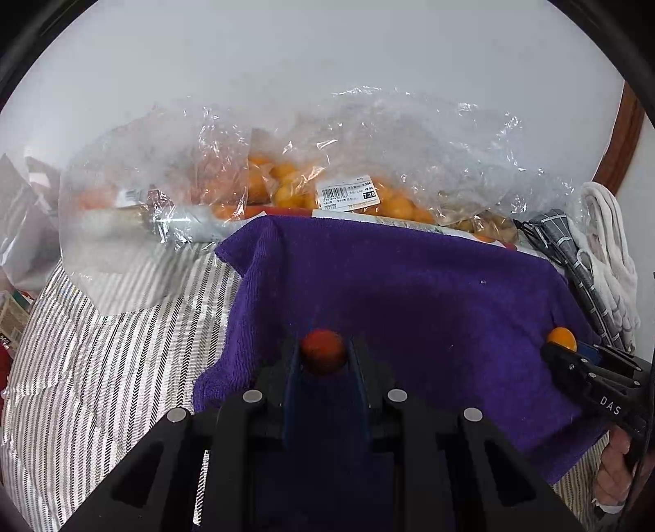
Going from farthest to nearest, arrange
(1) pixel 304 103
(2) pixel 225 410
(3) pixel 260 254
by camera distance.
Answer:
(1) pixel 304 103, (3) pixel 260 254, (2) pixel 225 410

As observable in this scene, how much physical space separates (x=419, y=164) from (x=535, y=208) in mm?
172

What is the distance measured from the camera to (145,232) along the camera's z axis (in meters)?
0.170

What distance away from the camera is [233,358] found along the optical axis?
0.102m

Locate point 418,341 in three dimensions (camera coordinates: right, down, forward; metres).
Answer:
(0.063, 0.039, 0.159)

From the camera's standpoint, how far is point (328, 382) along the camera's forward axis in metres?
0.132

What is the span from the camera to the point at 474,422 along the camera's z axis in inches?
2.49

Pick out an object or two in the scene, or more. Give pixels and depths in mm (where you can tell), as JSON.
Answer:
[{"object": "small red-orange fruit", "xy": [322, 355], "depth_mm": 113}, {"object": "striped cloth", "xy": [102, 347]}, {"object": "barcode label", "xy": [348, 194], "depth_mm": 231}, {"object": "purple towel", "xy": [409, 287], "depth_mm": 189}]

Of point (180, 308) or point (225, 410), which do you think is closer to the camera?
point (225, 410)

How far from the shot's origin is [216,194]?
178mm

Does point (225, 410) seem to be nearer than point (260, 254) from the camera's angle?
Yes

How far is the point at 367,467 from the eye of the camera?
102 millimetres

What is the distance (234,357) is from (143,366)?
0.076 m

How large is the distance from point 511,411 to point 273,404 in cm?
16.7

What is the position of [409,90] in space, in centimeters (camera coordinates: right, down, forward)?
(9.7, -22.1, 21.2)

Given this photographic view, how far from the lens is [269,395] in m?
0.080

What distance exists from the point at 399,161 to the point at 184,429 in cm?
28.1

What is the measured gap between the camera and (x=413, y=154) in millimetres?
239
